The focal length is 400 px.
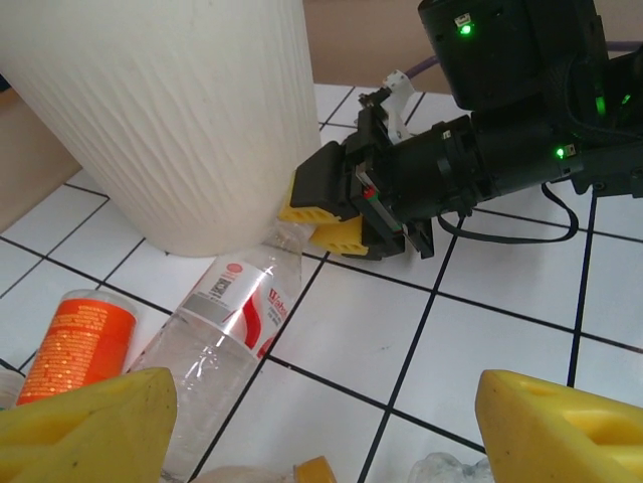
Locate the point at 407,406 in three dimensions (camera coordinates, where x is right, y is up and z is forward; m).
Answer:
(0.058, -0.107, 0.263)

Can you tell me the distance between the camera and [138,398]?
78 millimetres

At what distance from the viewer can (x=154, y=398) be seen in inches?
3.32

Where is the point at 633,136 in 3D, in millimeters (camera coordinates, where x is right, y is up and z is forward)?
(139, 47, 174)

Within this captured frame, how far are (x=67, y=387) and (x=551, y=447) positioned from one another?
11.24 inches

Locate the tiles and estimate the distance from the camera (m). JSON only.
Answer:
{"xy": [482, 332], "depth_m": 0.286}

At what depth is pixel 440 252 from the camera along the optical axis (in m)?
0.34

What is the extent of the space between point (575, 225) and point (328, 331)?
0.733ft

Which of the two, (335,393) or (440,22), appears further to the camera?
(335,393)

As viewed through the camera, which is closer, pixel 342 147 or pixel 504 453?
pixel 504 453

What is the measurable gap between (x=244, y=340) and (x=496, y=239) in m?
0.22

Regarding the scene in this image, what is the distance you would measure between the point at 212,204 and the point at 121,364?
0.467 feet

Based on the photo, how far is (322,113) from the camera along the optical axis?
52.6 cm

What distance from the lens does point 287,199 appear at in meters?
0.29

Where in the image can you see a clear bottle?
[236,322]

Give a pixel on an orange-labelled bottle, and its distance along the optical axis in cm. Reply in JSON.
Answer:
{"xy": [75, 348], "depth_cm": 27.3}

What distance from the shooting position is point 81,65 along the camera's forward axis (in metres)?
0.23

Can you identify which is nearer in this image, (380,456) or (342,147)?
(380,456)

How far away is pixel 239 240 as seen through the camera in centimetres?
37.4

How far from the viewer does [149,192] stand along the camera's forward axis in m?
0.32
